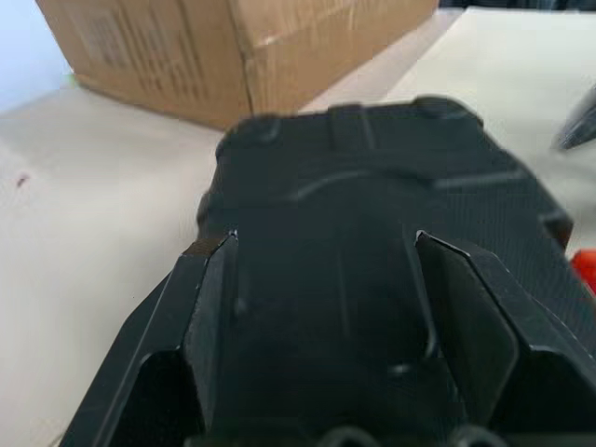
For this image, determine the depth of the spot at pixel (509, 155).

0.147 m

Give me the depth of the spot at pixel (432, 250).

0.097 m

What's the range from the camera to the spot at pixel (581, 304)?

0.095 m

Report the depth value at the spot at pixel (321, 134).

0.183 m

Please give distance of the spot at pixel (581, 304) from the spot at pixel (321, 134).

0.126 m

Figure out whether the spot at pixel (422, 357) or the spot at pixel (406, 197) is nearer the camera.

The spot at pixel (422, 357)

